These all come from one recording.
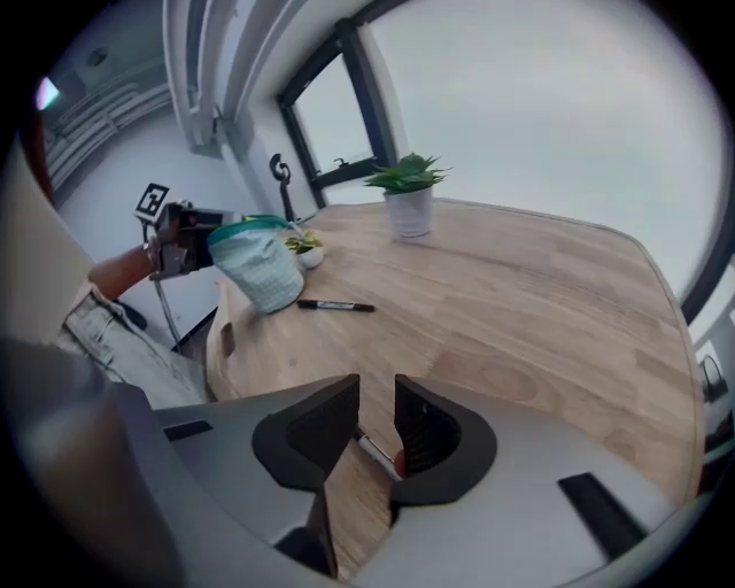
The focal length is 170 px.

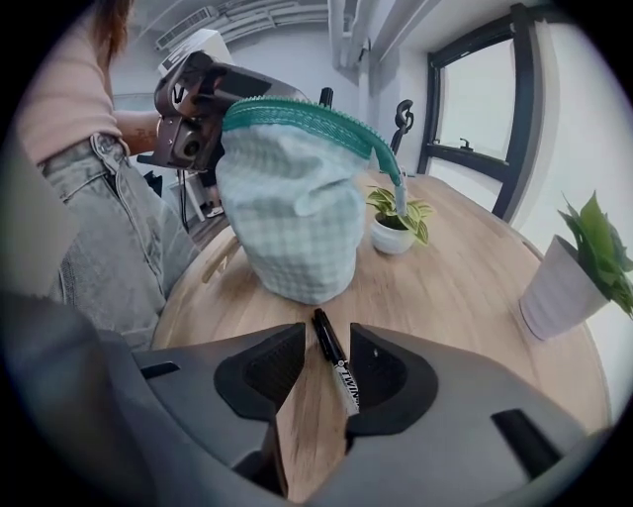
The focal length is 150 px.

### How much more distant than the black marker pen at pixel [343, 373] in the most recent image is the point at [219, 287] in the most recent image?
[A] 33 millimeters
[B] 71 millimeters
[B]

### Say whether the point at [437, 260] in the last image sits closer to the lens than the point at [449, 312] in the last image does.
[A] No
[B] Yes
[A]

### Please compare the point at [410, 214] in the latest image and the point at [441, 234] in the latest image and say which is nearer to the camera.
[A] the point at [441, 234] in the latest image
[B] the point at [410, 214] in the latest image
[B]

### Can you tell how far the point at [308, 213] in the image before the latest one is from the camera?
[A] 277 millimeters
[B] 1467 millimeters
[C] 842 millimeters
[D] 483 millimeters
[B]

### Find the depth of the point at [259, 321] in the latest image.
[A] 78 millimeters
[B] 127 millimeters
[B]

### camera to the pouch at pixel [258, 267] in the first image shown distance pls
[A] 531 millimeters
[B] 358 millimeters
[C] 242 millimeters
[C]

